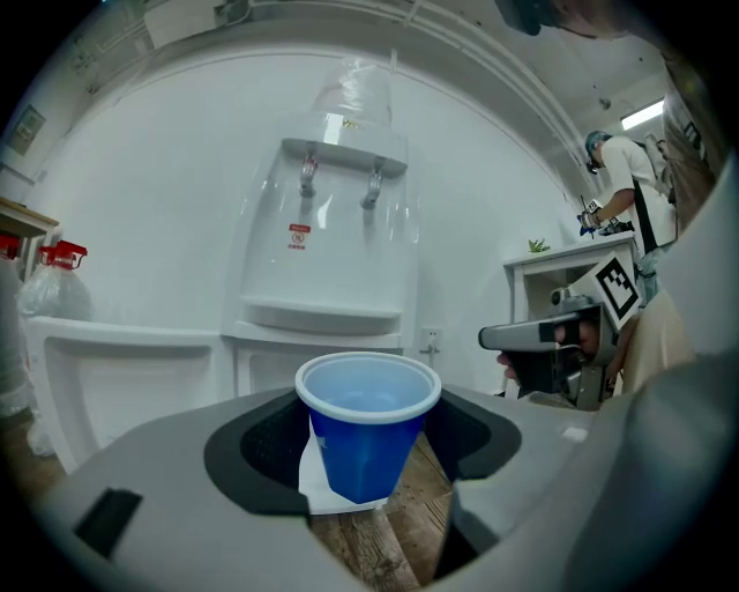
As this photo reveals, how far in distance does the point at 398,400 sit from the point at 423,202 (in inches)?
28.99

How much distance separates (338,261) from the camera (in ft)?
0.93

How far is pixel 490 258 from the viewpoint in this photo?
0.73 meters

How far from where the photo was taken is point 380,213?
0.31m

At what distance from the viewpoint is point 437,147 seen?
71.2cm

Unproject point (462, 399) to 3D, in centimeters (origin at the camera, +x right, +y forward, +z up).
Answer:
(4.9, 7.6, -5.4)

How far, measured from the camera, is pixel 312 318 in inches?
8.28

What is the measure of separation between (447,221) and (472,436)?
0.78m

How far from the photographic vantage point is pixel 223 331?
0.20 metres

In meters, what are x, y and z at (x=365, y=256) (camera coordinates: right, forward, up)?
(-0.005, 0.295, 0.068)

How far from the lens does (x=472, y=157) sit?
787 mm

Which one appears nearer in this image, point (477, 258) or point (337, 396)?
point (337, 396)

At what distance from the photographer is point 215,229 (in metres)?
0.34

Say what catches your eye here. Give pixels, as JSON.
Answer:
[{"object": "cup", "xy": [371, 399]}, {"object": "white water dispenser", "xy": [336, 232]}]

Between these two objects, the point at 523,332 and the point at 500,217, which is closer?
the point at 523,332

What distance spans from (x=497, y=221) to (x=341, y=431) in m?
1.10

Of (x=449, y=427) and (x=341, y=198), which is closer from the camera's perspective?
(x=449, y=427)

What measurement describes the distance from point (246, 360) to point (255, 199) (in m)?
0.25
